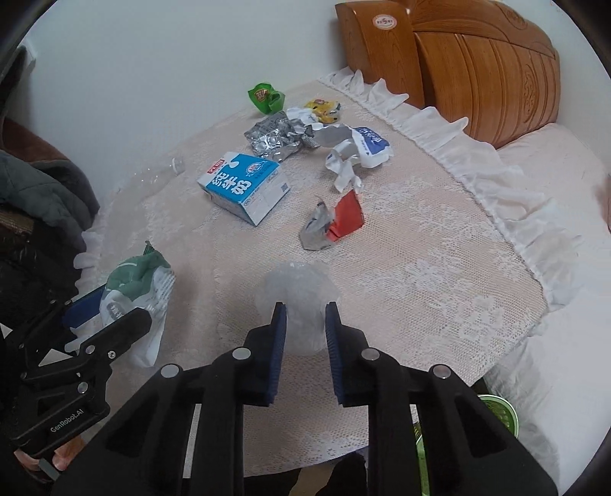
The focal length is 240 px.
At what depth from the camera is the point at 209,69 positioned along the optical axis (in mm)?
346

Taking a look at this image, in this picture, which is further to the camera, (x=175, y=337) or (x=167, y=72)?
(x=167, y=72)

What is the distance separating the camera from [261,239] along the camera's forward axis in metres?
0.25

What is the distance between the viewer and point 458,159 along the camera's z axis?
0.23 m

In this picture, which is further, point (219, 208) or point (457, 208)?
point (219, 208)

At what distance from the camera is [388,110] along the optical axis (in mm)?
311

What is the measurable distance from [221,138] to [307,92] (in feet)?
0.67

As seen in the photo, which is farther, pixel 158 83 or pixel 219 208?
pixel 158 83

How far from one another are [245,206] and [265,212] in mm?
31

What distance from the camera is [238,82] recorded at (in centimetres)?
39.2

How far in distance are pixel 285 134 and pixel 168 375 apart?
0.32 m

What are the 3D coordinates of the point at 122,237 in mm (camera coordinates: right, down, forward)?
(-335, -27, 340)

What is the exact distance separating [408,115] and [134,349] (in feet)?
1.43

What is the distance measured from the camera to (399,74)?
360mm

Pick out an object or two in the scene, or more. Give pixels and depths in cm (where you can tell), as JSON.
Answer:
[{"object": "crumpled clear plastic ball", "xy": [298, 297]}, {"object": "green wrapper", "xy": [265, 97], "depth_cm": 34.6}, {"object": "blue milk carton", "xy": [244, 185], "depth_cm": 23.5}, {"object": "wooden headboard", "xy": [477, 57]}, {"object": "green basket", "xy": [500, 416]}, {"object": "lace tablecloth", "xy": [420, 267]}]

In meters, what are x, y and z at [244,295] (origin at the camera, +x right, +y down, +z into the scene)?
(-0.058, 0.043, 0.222)

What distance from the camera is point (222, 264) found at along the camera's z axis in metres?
0.25

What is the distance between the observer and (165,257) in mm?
280
